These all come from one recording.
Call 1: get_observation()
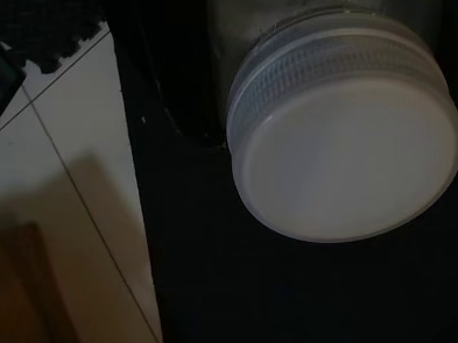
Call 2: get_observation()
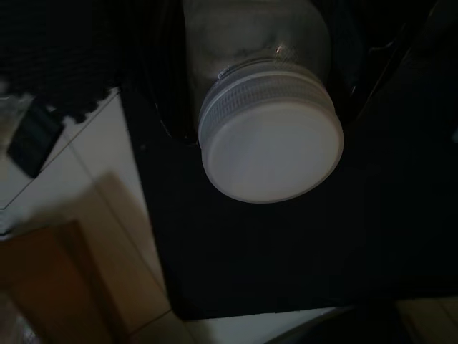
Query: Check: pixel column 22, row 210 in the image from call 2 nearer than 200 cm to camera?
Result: Yes
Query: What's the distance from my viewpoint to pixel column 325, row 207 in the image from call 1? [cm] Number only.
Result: 7.3
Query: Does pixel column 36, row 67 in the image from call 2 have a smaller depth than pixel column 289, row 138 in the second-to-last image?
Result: No
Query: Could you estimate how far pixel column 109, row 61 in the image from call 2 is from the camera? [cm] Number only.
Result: 75.2
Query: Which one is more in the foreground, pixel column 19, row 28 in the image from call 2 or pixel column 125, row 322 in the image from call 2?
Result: pixel column 19, row 28 in the image from call 2
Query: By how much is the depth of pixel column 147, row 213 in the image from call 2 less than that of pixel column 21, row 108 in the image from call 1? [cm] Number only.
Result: 16.1
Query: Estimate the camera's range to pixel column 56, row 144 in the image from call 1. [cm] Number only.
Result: 95.6
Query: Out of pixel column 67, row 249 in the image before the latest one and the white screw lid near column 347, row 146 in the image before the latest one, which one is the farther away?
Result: pixel column 67, row 249 in the image before the latest one
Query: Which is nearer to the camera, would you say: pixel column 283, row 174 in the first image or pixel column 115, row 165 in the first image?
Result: pixel column 283, row 174 in the first image
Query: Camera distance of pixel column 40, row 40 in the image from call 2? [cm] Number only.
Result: 67.2
